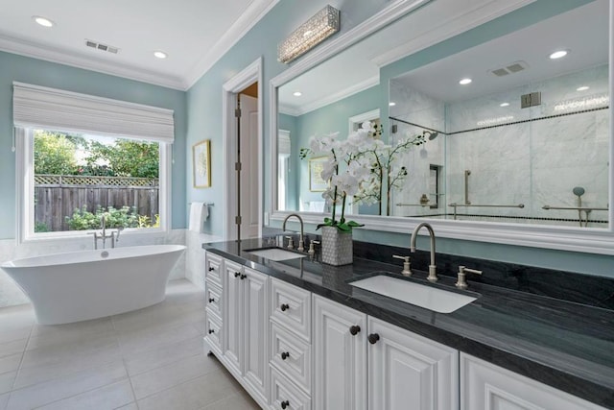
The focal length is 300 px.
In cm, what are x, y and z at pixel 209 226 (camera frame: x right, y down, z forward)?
(-120, 26, 371)

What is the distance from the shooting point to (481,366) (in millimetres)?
728

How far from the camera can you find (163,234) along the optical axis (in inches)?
166

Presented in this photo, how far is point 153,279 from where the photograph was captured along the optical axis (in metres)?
3.29

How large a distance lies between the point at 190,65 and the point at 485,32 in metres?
3.56

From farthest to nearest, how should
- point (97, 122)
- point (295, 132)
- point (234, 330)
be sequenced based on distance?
point (97, 122) > point (295, 132) > point (234, 330)

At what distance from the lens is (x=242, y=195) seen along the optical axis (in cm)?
336

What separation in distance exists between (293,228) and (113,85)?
10.6 feet

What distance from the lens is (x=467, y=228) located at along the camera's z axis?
1267 millimetres

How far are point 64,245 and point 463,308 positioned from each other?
426 centimetres

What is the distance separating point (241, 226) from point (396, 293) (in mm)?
2331

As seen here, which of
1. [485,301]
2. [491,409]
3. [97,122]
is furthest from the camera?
[97,122]

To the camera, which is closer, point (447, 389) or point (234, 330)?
point (447, 389)

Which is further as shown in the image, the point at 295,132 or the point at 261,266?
the point at 295,132

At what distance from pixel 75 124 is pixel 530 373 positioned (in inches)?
177

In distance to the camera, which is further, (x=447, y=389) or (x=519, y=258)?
(x=519, y=258)

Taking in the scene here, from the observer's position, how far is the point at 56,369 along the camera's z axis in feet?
6.84

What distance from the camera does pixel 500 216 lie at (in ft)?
3.92

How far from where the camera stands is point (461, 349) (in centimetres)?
75

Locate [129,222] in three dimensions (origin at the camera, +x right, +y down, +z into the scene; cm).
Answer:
(-242, 23, 410)

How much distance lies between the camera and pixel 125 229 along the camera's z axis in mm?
4062

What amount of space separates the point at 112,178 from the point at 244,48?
2.49 metres

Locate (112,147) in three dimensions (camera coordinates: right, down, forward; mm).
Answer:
(-2541, -753, 3947)
